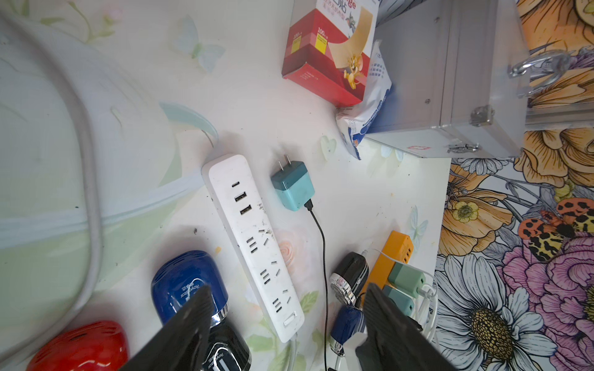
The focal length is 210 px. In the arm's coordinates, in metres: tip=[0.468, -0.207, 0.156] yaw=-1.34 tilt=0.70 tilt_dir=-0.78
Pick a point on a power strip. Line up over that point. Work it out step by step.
Power strip: at (227, 175)
Spot straight below the gripper: (208, 217)
Offset right in the picture: about 0.014 m
Offset up in the picture: about 0.042 m
Picture right, in the arm's axes = (cos(yaw), sin(yaw)) = (cos(-1.34), sin(-1.34)) = (0.229, -0.973)
Picture up, in the arm's axes = (-sin(yaw), cos(yaw)) = (0.973, 0.229)
Move = offset right * picture right + offset up * picture up = 0.014 * (0.229, -0.973) + 0.042 * (0.973, 0.229) = (0.044, -0.004) m
Target = tip + move = (0.468, -0.207) + (0.044, -0.004) = (0.512, -0.211) m
Length of the move = sqrt(0.044^2 + (-0.004)^2) = 0.044 m
Lined up to begin with (within 0.02 m)? 0.044 >= 0.02, so no
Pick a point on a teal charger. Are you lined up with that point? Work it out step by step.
Teal charger: at (291, 182)
Spot straight below the gripper: (208, 217)
Offset right in the picture: about 0.087 m
Offset up in the picture: about 0.030 m
Picture right, in the arm's axes = (cos(yaw), sin(yaw)) = (cos(-1.34), sin(-1.34)) = (0.229, -0.973)
Picture up, in the arm's axes = (-sin(yaw), cos(yaw)) = (0.973, 0.229)
Move = offset right * picture right + offset up * picture up = 0.087 * (0.229, -0.973) + 0.030 * (0.973, 0.229) = (0.049, -0.078) m
Target = tip + move = (0.468, -0.207) + (0.049, -0.078) = (0.517, -0.285) m
Length of the move = sqrt(0.049^2 + (-0.078)^2) = 0.092 m
Lined up (within 0.02 m)? 0.092 >= 0.02, so no
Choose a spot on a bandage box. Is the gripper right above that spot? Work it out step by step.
Bandage box: at (333, 26)
Spot straight below the gripper: (208, 217)
Offset right in the picture: about 0.135 m
Offset up in the picture: about 0.194 m
Picture right, in the arm's axes = (cos(yaw), sin(yaw)) = (cos(-1.34), sin(-1.34)) = (0.229, -0.973)
Picture up, in the arm's axes = (-sin(yaw), cos(yaw)) = (0.973, 0.229)
Move = offset right * picture right + offset up * picture up = 0.135 * (0.229, -0.973) + 0.194 * (0.973, 0.229) = (0.220, -0.087) m
Target = tip + move = (0.468, -0.207) + (0.220, -0.087) = (0.688, -0.294) m
Length of the move = sqrt(0.220^2 + (-0.087)^2) = 0.237 m
Lined up (within 0.02 m)? 0.237 >= 0.02, so no
